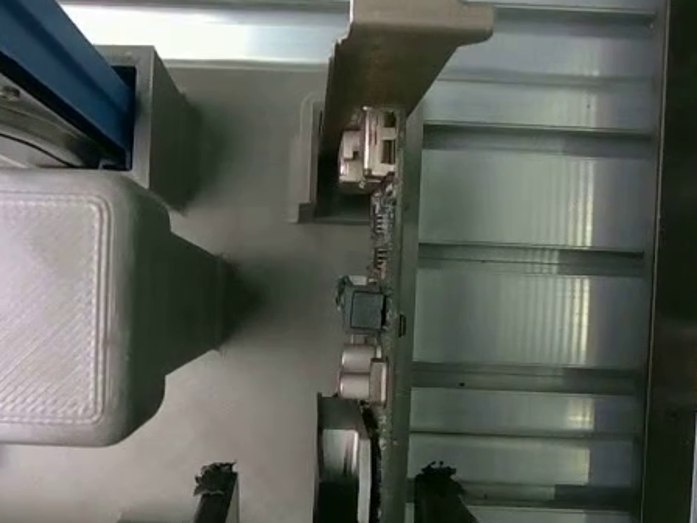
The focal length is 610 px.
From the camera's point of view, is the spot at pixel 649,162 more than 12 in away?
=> No
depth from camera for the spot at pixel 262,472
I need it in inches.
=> From where the picture was taken, the spot at pixel 262,472 is about 7.7 in away.
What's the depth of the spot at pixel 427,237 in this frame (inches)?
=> Looking through the camera, the spot at pixel 427,237 is about 8.2 in away.
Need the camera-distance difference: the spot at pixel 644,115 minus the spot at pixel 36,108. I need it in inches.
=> The spot at pixel 644,115 is farther from the camera than the spot at pixel 36,108 by 3.7 in.
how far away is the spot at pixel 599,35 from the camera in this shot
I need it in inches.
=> As far as I can tell, the spot at pixel 599,35 is 8.5 in from the camera.
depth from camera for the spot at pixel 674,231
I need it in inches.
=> The camera is separated from the spot at pixel 674,231 by 7.7 in.
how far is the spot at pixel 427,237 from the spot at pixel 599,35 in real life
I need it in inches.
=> The straight-line distance between the spot at pixel 599,35 and the spot at pixel 427,237 is 3.4 in.
